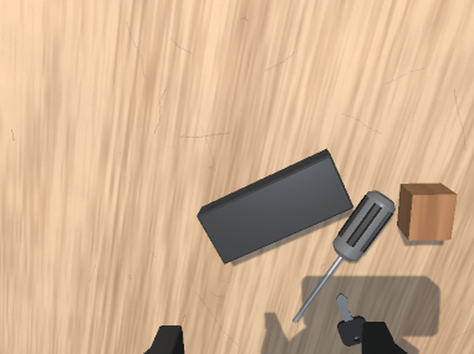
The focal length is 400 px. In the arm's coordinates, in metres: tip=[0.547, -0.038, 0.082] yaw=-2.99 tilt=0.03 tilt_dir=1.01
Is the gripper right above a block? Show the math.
Block: pixel (275, 206)
Where the gripper would land: (274, 210)
Error right in the picture ~ 0.000 m
Error up in the picture ~ 0.003 m
Picture right, in the arm's axes = (cos(yaw), sin(yaw)) = (cos(-2.99), sin(-2.99)) = (-0.989, -0.151)
Picture up, in the arm's axes = (-sin(yaw), cos(yaw)) = (0.151, -0.989)
Move = error right * picture right + error up * picture up = 0.000 * (-0.989, -0.151) + 0.003 * (0.151, -0.989) = (0.000, -0.003) m
New position = tip + move = (0.547, -0.038) + (0.000, -0.003) = (0.547, -0.041) m
Distance to move = sqrt(0.000**2 + (-0.003)**2) = 0.003 m
Lined up (within 0.02 m)? 0.003 < 0.02, so yes
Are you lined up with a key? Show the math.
Key: pixel (348, 323)
Where the gripper would land: (274, 210)
Error right in the picture ~ 0.050 m
Error up in the picture ~ -0.089 m
Picture right, in the arm's axes = (cos(yaw), sin(yaw)) = (cos(-2.99), sin(-2.99)) = (-0.989, -0.151)
Picture up, in the arm's axes = (-sin(yaw), cos(yaw)) = (0.151, -0.989)
Move = error right * picture right + error up * picture up = 0.050 * (-0.989, -0.151) + (-0.089) * (0.151, -0.989) = (-0.063, 0.080) m
New position = tip + move = (0.547, -0.038) + (-0.063, 0.080) = (0.484, 0.042) m
Distance to move = sqrt((-0.063)**2 + 0.080**2) = 0.102 m
Lined up (within 0.02 m)? 0.102 >= 0.02, so no
